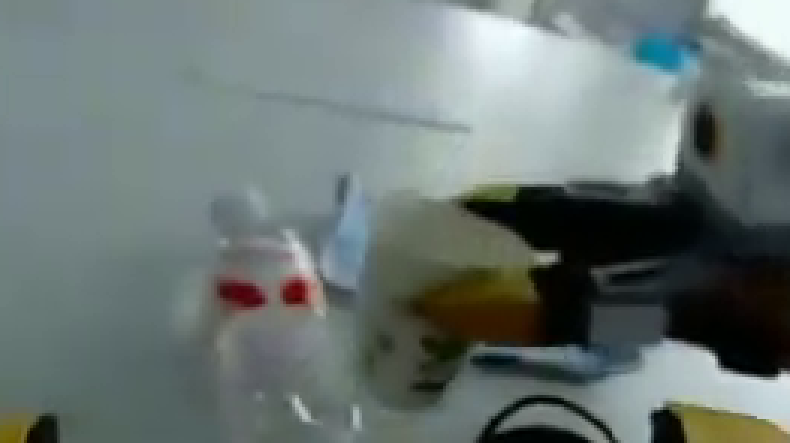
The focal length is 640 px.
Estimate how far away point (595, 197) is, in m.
0.287
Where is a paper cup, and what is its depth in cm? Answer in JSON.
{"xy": [426, 242], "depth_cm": 25.8}
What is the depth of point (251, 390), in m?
0.245
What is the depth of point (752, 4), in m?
2.350
